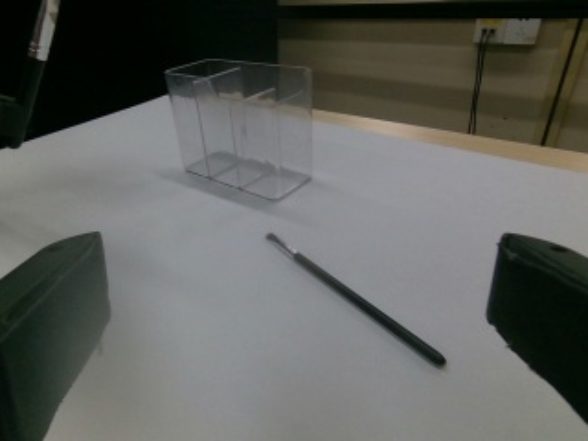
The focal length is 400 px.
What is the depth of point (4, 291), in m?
0.06
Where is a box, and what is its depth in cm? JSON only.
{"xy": [258, 135], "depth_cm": 31.8}
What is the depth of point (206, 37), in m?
1.14
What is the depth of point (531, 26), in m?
1.17
